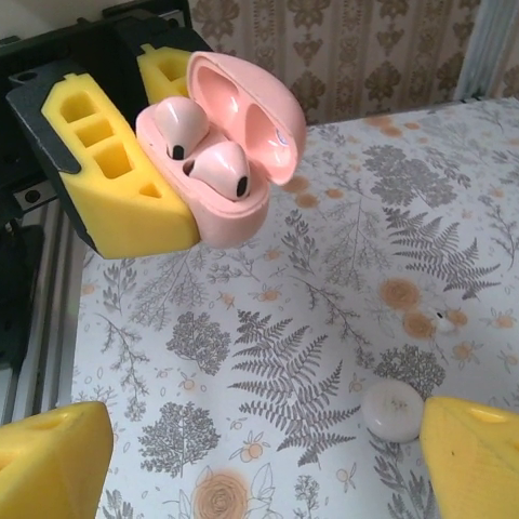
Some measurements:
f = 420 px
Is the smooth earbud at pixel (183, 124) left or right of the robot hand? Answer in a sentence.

In this image, the smooth earbud at pixel (183, 124) sits on the gripper's left.

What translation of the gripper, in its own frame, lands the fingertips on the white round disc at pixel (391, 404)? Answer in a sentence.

The hand-frame displacement from the fingertips to the white round disc at pixel (391, 404) is 10.0 centimetres to the right, 16.6 centimetres down and 17.5 centimetres forward.

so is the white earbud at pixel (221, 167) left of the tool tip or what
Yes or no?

yes

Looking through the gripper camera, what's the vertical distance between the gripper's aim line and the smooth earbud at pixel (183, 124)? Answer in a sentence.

The vertical component of the smooth earbud at pixel (183, 124)'s offset from the gripper axis, in the wrist image, is 5.6 centimetres up.

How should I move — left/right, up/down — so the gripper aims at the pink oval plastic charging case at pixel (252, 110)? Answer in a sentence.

The end effector points straight at the pink oval plastic charging case after shifting 0.3 centimetres to the left and 6.0 centimetres up.

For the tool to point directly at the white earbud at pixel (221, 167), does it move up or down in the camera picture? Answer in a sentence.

In my own camera frame, to point at the white earbud at pixel (221, 167) I have to go up.

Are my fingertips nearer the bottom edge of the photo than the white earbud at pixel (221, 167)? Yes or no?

Yes.

